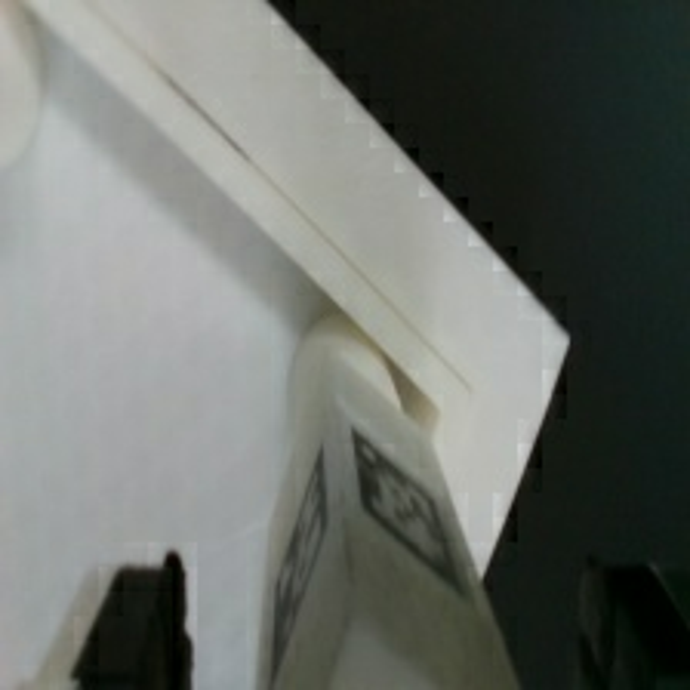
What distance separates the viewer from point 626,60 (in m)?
0.152

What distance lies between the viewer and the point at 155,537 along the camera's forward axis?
0.154m

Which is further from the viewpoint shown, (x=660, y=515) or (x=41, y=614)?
(x=660, y=515)

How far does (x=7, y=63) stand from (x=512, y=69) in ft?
0.450

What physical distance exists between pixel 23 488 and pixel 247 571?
6.9cm

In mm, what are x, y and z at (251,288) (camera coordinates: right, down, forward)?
(-30, -9, 146)

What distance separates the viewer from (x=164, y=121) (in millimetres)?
113

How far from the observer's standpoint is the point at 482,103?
14.9 cm

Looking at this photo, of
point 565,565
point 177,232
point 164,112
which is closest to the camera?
point 164,112

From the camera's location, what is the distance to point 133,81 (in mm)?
112

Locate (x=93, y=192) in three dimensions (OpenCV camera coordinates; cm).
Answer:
(-7.2, -2.3, 13.8)

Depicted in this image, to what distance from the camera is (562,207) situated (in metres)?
0.156

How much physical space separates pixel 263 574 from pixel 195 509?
25mm

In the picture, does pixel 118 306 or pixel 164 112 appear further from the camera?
pixel 118 306

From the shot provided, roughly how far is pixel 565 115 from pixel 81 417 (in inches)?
6.17

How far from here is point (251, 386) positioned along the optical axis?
0.494 feet

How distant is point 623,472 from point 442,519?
4.28 inches

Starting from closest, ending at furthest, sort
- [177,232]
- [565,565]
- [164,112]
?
[164,112] < [177,232] < [565,565]

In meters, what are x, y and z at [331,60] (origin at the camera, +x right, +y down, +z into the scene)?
(-0.005, -0.046, 0.142)

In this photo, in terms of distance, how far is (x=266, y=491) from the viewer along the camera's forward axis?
0.156 m

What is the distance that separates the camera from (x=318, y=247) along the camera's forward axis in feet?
0.396

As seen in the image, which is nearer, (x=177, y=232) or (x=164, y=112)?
(x=164, y=112)

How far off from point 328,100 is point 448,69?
0.158 feet
